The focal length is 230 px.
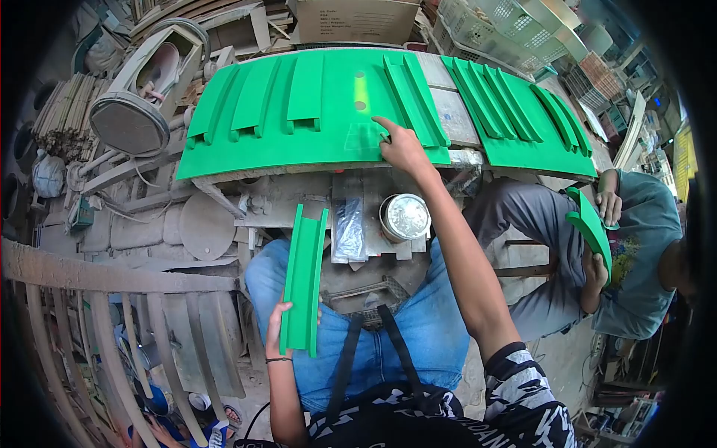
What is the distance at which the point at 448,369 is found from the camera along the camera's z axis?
39.6 centimetres

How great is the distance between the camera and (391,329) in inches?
17.83

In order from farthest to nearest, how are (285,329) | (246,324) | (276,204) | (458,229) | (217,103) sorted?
1. (246,324)
2. (276,204)
3. (217,103)
4. (285,329)
5. (458,229)

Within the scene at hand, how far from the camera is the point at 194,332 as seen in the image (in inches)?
17.10

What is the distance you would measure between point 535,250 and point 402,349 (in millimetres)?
1159

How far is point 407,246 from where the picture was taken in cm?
71.9

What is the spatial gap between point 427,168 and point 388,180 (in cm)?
46.0

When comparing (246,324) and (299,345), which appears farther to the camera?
(246,324)

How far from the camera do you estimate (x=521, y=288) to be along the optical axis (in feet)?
3.314

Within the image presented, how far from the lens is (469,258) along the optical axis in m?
0.272

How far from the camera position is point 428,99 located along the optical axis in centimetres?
44.7

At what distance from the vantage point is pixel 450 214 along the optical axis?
0.977 feet

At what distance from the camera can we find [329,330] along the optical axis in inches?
17.36

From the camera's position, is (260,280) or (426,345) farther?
(260,280)

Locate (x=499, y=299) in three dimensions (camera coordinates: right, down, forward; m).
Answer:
(0.191, 0.090, 0.248)

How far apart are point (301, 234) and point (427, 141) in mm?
319

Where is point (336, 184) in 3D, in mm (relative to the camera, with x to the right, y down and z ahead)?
(-56, -149, 748)

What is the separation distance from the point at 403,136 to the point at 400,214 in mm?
301

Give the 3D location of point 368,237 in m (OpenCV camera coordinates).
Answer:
(0.046, 0.022, 0.709)

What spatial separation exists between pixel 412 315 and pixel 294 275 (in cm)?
26.9

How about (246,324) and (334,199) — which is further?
(246,324)

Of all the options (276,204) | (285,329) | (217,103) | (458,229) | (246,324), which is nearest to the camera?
(458,229)

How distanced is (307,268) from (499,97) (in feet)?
2.230
